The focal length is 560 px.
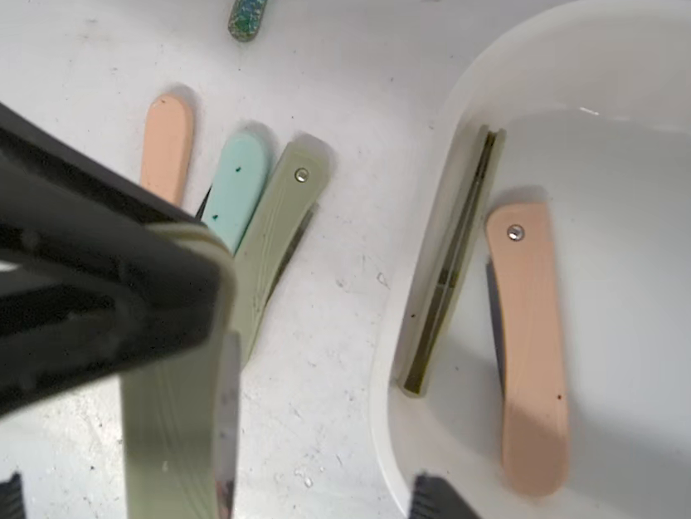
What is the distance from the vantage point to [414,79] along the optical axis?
0.795ft

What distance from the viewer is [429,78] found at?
0.24 m

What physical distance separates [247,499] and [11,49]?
233mm

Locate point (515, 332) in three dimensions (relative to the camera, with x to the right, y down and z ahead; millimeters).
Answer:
(59, 24, 233)

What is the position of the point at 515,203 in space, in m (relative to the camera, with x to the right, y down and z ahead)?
(0.061, -0.021, 0.233)

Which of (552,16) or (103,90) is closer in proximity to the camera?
(552,16)

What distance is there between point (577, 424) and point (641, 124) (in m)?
0.11

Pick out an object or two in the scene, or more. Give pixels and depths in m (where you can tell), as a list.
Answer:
- storage box (431,230): 0.186 m
- fruit knife (182,475)

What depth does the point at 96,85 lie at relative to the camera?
0.812 ft

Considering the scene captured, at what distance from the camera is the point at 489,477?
0.24 meters

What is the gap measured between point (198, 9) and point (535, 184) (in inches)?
6.34

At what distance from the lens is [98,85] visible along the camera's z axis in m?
0.25

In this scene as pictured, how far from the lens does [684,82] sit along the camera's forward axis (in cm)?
20.9

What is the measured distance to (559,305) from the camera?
0.790 feet

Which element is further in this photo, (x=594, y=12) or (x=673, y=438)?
(x=673, y=438)

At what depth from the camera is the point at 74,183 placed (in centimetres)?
8.3

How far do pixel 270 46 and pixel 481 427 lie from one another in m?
0.17
